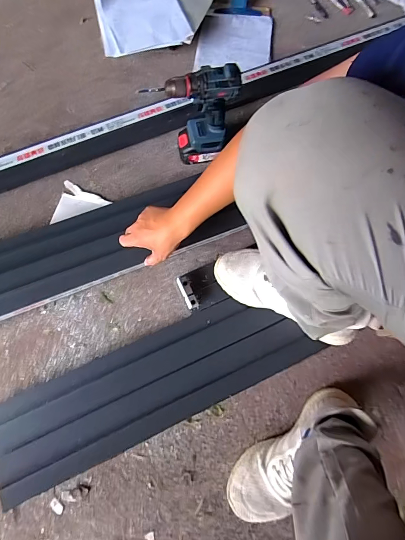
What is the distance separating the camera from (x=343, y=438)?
22.88 inches

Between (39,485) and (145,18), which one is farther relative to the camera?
(145,18)

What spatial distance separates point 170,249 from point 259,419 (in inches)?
14.64

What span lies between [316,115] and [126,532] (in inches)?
27.78

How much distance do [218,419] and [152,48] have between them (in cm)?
88.8

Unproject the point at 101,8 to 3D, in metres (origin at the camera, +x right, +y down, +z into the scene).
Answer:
(-0.281, -0.728, 0.801)

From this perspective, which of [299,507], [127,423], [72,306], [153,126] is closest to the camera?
[299,507]

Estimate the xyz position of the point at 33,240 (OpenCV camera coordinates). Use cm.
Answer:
(-35.3, -6.3, 65.0)

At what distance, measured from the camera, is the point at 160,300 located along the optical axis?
0.718 meters

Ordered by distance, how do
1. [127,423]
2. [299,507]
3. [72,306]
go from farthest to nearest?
1. [72,306]
2. [127,423]
3. [299,507]

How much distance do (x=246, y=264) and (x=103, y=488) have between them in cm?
47.8

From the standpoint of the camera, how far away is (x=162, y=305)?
2.351ft

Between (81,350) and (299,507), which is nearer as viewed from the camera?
(299,507)

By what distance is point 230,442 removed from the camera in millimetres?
681

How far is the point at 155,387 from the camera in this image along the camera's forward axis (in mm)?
632

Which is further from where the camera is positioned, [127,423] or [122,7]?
[122,7]

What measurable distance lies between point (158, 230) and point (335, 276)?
1.161 feet

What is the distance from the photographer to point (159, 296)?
72.0cm

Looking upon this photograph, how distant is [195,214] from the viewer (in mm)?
543

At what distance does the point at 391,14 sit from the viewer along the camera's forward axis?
3.274ft

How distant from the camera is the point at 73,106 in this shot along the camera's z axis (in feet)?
2.646

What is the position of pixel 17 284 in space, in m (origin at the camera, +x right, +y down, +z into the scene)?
(-0.358, 0.025, 0.610)

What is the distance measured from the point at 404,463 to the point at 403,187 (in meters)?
0.674
